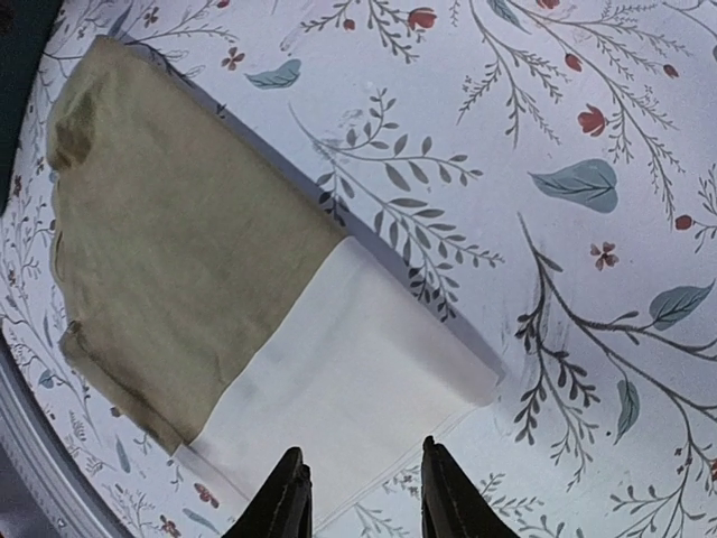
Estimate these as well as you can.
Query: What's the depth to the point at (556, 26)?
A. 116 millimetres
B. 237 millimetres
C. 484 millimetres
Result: A.
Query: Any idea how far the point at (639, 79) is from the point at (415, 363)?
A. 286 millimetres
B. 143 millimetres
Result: B.
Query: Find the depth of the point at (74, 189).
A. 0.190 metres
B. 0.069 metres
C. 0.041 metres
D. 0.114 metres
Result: A.
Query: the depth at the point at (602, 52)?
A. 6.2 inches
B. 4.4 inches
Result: B.
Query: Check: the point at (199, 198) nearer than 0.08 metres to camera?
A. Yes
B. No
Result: B.
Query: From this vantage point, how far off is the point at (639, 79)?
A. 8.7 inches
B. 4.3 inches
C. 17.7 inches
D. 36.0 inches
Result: B.
